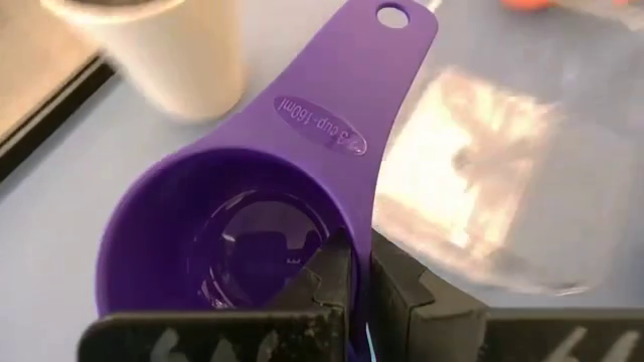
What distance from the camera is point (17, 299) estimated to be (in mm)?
261

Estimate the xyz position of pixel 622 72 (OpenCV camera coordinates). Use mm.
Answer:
(330, -124, 358)

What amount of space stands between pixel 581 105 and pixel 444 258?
9.20 inches

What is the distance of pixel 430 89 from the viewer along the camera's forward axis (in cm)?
34.3

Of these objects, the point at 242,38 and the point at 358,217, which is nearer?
the point at 358,217

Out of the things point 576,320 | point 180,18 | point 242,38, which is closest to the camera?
point 576,320

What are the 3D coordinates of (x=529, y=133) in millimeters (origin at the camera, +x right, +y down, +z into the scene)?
(202, -51, 320)

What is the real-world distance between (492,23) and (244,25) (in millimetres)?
302

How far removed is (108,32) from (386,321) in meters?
0.244

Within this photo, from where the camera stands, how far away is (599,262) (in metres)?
0.266

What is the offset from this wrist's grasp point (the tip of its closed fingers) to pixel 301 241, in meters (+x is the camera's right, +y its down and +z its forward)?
(-0.020, 0.004, 0.023)

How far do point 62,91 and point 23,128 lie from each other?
0.171ft

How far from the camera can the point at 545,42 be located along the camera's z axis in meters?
0.378

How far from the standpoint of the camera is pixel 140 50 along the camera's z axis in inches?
8.91

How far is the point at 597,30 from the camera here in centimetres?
38.7

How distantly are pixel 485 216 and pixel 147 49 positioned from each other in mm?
297

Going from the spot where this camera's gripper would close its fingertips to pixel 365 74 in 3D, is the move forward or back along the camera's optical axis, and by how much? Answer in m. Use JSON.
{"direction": "forward", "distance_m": 0.023}

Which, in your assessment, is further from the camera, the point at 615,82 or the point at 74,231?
the point at 615,82

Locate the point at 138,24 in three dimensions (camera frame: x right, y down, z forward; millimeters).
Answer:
(-119, -102, 206)

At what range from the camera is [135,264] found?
10.5 cm

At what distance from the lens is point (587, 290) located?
0.842ft

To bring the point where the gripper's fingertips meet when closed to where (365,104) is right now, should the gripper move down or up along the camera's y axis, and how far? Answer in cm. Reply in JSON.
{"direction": "up", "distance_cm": 4.9}

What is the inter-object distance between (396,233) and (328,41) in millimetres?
182

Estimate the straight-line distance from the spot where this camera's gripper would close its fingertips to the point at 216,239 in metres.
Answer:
0.057

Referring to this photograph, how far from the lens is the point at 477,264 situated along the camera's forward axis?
0.265 meters

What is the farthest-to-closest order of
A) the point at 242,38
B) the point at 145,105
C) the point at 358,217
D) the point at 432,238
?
the point at 242,38, the point at 145,105, the point at 432,238, the point at 358,217
